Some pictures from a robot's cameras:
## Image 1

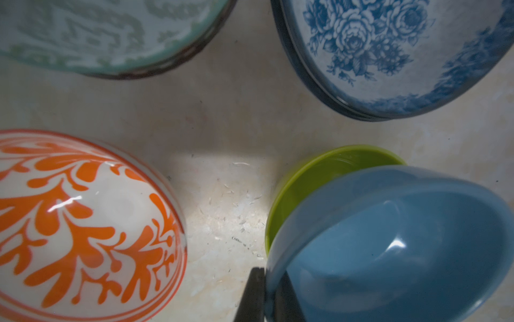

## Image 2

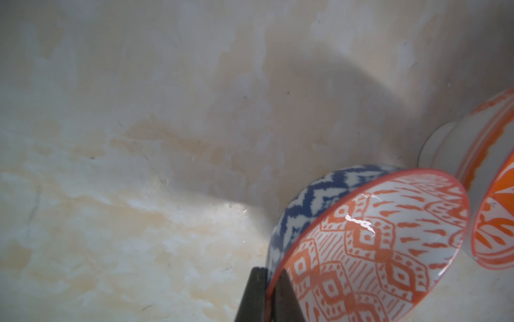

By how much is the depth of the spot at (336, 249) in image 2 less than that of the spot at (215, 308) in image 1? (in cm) 5.7
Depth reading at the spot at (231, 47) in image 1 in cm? 12.2
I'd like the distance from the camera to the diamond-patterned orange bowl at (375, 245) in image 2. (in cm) 12.8
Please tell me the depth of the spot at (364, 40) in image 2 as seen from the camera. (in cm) 10.4
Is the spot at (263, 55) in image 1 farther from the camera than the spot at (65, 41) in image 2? Yes
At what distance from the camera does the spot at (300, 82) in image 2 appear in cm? 10.4
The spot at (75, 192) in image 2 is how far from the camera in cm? 9.8
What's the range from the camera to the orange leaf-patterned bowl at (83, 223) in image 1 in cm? 12.7
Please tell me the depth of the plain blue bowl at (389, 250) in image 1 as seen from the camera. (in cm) 11.2
